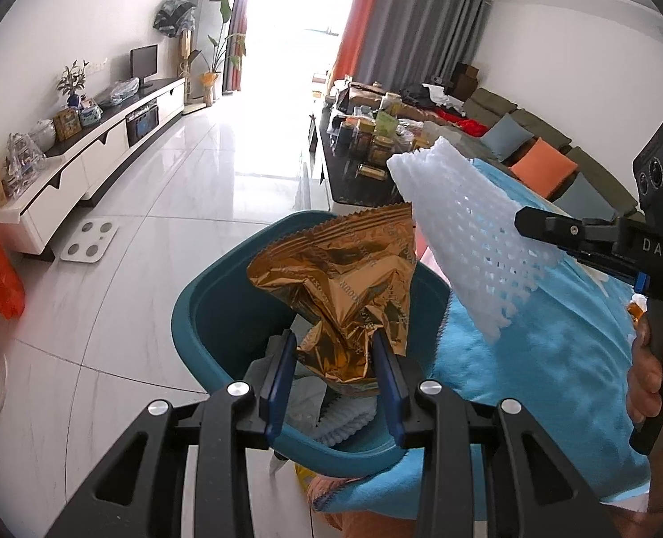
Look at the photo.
farther from viewpoint the surface at (371,51) vs the cluttered low table: the surface at (371,51)
the teal bin at (206,318) camera range: 0.20 metres
lens-to-surface at (437,195) distance: 0.14 metres
viewer distance to the crumpled gold foil wrapper: 0.12 metres
camera-to-blue cloth at (545,362) distance: 0.13 metres
